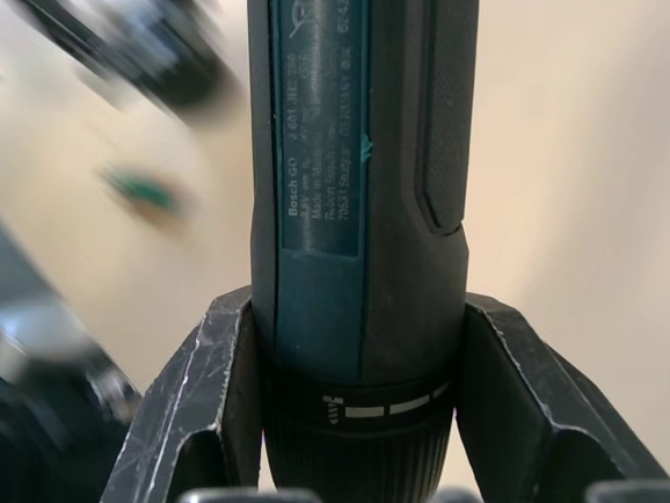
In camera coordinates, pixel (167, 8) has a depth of twenty-three centimetres.
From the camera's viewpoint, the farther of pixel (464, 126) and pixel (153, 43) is pixel (153, 43).
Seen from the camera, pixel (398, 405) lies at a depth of seven centimetres.
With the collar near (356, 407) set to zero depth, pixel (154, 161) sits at twenty centimetres.
